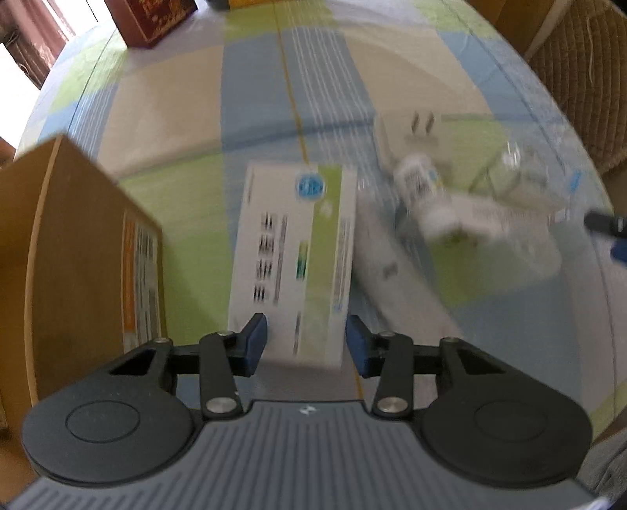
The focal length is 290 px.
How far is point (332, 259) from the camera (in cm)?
14.3
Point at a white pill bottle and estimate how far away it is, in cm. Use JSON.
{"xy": [423, 188], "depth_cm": 15.4}
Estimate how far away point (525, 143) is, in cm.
24.1
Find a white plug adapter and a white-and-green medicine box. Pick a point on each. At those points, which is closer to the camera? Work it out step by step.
White plug adapter: at (415, 130), depth ≈ 20.5 cm
White-and-green medicine box: at (294, 251), depth ≈ 14.4 cm
Compare the depths: 14.4 < 20.5
Closer: white-and-green medicine box
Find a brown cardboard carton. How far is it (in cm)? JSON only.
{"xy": [78, 255], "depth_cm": 10.8}
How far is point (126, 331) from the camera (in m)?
0.139
